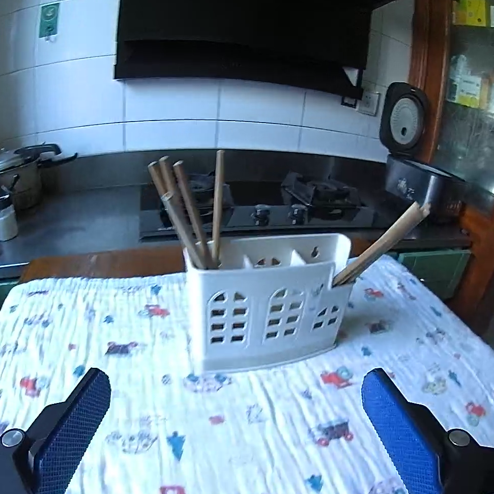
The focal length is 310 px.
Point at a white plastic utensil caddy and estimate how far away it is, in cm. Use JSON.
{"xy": [271, 306], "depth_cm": 32.7}
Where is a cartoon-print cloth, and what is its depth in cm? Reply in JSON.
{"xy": [254, 492], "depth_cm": 24.0}
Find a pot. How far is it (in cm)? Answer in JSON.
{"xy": [22, 162], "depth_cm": 72.0}
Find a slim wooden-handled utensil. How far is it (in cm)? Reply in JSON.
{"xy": [183, 180], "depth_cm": 23.6}
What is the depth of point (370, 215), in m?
0.938
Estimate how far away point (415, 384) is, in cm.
35.0
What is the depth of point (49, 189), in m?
0.934
